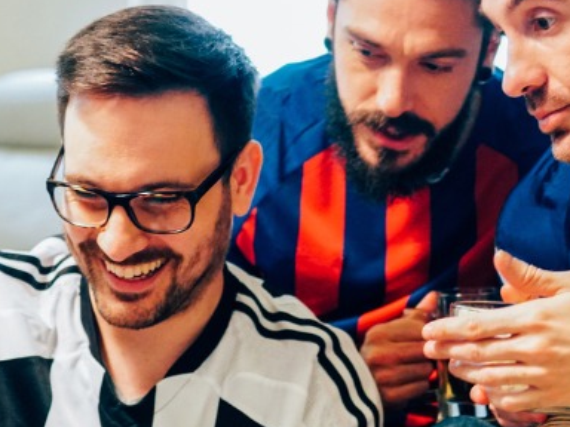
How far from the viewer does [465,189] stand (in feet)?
6.13

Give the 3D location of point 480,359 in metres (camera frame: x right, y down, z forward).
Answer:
(0.21, 0.16, 1.37)

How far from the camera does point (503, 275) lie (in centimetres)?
144

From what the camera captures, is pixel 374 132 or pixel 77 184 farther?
pixel 374 132

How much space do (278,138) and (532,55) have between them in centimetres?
51

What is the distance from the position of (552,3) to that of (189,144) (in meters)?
0.49

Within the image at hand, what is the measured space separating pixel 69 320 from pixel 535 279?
55 cm

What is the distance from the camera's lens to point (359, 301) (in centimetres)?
183

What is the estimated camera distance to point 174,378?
147 centimetres

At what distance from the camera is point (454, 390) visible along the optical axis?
1.61 meters

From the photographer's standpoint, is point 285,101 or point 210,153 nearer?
point 210,153

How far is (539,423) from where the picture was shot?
4.79 ft

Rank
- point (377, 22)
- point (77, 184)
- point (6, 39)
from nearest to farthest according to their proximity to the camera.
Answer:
point (77, 184) → point (377, 22) → point (6, 39)

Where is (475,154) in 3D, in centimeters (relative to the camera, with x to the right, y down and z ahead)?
(28, -9, 189)

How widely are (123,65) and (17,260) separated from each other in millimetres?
296

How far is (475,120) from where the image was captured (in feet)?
6.21

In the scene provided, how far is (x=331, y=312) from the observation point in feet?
6.06

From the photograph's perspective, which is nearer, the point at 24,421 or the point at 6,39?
the point at 24,421

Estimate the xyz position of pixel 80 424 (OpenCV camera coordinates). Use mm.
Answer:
(-234, 243, 1460)

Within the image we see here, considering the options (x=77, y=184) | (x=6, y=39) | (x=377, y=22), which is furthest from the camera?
(x=6, y=39)

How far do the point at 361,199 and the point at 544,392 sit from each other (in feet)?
1.98

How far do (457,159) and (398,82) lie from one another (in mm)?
173

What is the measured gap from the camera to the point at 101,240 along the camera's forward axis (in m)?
1.43
